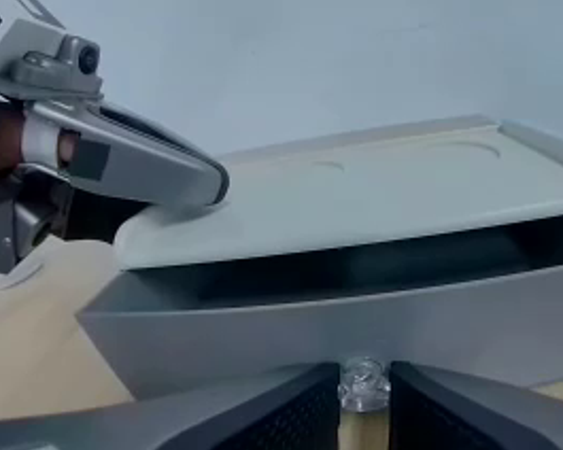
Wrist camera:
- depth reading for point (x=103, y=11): 84.6cm.
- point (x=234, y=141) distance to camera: 88.7cm.
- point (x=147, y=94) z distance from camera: 91.0cm.
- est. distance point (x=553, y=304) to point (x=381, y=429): 8.6cm.
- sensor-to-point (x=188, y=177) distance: 17.0cm.
